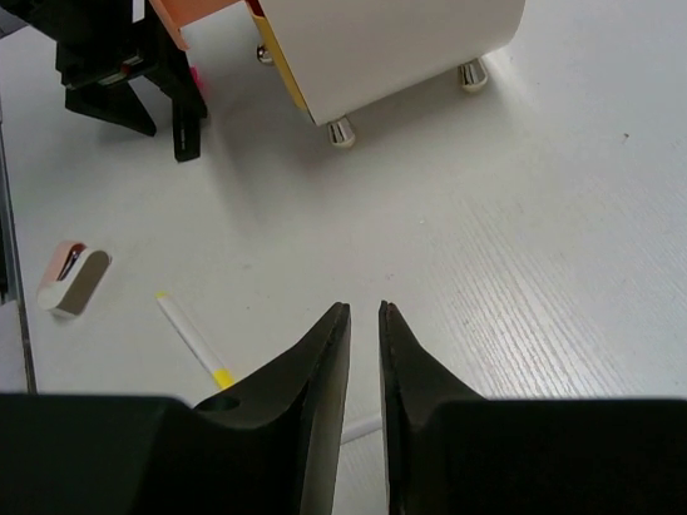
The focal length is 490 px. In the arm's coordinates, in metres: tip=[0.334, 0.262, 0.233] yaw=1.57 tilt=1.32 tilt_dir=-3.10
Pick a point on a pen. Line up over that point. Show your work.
Pen: pixel (194, 340)
Going straight down, the gripper lands at: (429, 410)
Error right in the picture: about -0.188 m
Error up in the picture: about 0.057 m
Picture right, in the arm's axes = (cos(yaw), sin(yaw)) = (cos(1.57), sin(1.57)) = (0.001, 1.000)
Picture up, in the arm's axes = (-sin(yaw), cos(yaw)) = (-1.000, 0.001)
Move = error right * picture right + error up * picture up = -0.188 * (0.001, 1.000) + 0.057 * (-1.000, 0.001) = (-0.057, -0.188) m
Target = tip + move = (0.334, 0.262) + (-0.057, -0.188) = (0.277, 0.074) m
Length of the move = sqrt((-0.057)^2 + (-0.188)^2) = 0.196 m
Lined up already (within 0.02 m)? 0.196 >= 0.02, so no
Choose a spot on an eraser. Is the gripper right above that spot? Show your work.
Eraser: pixel (75, 276)
Going straight down, the gripper lands at: (429, 410)
Error right in the picture: about -0.294 m
Error up in the picture: about 0.111 m
Picture right, in the arm's axes = (cos(yaw), sin(yaw)) = (cos(1.57), sin(1.57)) = (0.001, 1.000)
Picture up, in the arm's axes = (-sin(yaw), cos(yaw)) = (-1.000, 0.001)
Move = error right * picture right + error up * picture up = -0.294 * (0.001, 1.000) + 0.111 * (-1.000, 0.001) = (-0.111, -0.294) m
Target = tip + move = (0.334, 0.262) + (-0.111, -0.294) = (0.223, -0.032) m
Length of the move = sqrt((-0.111)^2 + (-0.294)^2) = 0.314 m
Lined up (within 0.02 m)? 0.314 >= 0.02, so no
